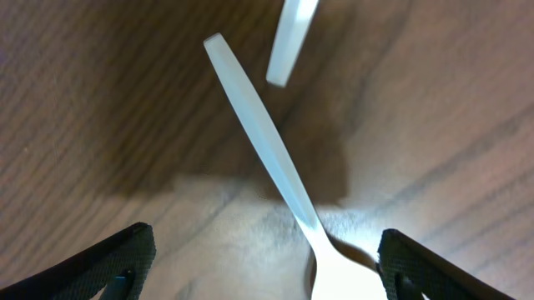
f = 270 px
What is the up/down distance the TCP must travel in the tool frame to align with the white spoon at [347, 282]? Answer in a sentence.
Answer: Looking through the wrist camera, the vertical separation between the gripper's forward line and the white spoon at [347, 282] is 0.035 meters down.
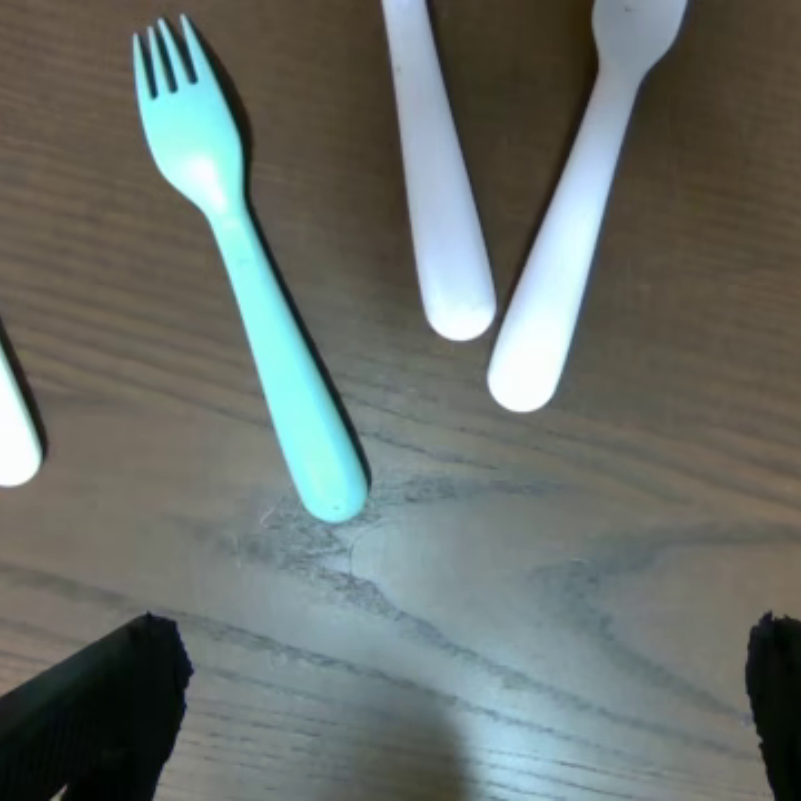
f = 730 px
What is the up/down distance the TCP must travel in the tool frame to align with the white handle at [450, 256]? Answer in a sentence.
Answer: Looking through the wrist camera, the vertical separation between the gripper's forward line and the white handle at [450, 256] is 0.016 meters up.
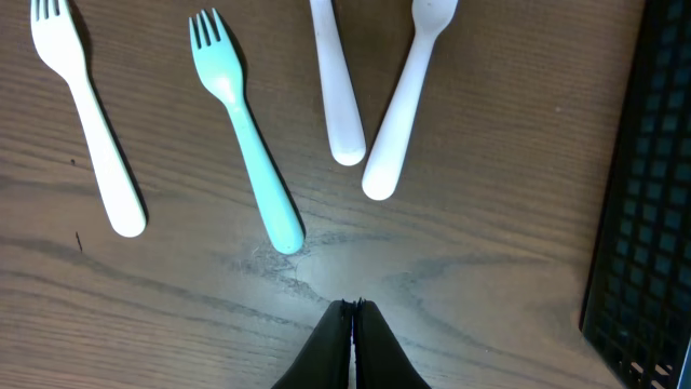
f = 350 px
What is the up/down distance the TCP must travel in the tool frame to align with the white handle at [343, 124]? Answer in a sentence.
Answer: Looking through the wrist camera, the vertical separation between the gripper's forward line and the white handle at [343, 124] is 0.016 meters up.
